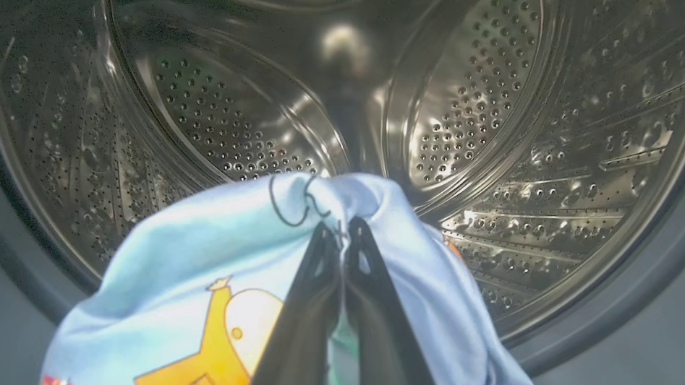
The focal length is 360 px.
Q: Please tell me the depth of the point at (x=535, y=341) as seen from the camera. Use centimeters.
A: 21.2 centimeters.
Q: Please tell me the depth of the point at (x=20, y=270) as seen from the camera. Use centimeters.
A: 15.1 centimeters.
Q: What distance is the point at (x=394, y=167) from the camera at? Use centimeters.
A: 40.0 centimeters.
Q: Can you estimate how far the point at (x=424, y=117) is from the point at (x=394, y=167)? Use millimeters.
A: 65 millimeters.
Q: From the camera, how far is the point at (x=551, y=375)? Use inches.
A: 7.7 inches.
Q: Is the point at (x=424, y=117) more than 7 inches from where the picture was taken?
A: Yes.
